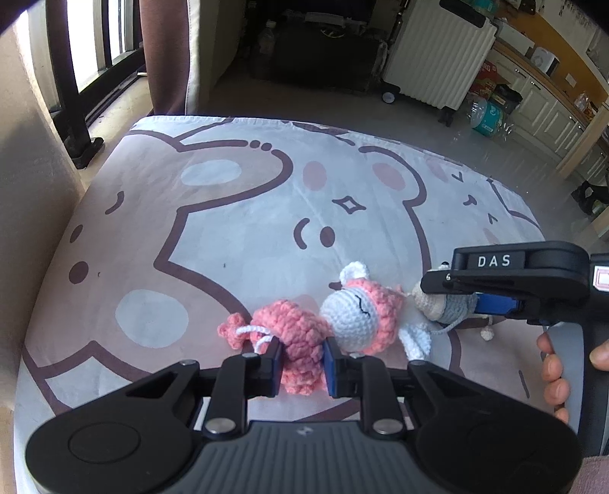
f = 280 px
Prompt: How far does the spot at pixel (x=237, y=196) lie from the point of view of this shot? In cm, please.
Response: 26.5 centimetres.

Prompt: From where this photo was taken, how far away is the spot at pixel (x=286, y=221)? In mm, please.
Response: 259 millimetres.

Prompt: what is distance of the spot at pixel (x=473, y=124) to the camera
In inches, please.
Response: 39.5 inches.

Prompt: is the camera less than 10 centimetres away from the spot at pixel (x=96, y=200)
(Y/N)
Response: N.

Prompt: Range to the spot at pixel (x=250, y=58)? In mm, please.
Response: 754 millimetres.

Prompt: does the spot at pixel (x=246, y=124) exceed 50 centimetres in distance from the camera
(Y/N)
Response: N.

